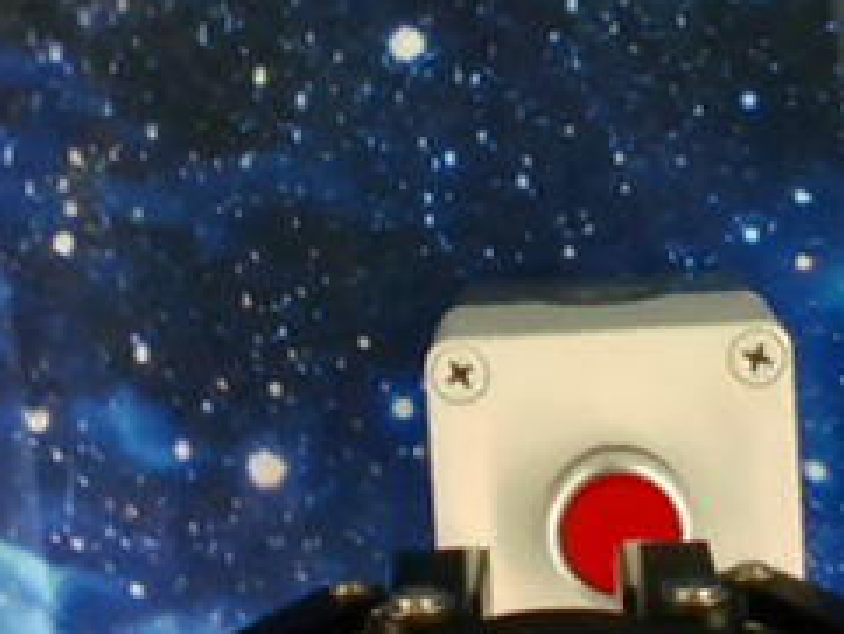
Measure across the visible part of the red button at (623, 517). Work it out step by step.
Actual size ≈ 2.3 cm
Edges: (569, 563), (660, 487)
Size in pixels = sqrt((660 - 569)^2 + (563 - 487)^2) = 119 px
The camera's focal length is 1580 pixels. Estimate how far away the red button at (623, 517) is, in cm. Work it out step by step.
Depth = focal length * actual size / size in pixels = 1580 * 2.3 / 119 = 30.5 cm
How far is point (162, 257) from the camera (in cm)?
40.1
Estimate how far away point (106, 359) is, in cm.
40.3
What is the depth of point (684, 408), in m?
0.32
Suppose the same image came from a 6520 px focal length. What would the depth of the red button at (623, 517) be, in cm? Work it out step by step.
Depth = focal length * actual size / size in pixels = 6520 * 2.3 / 119 = 126.0 cm
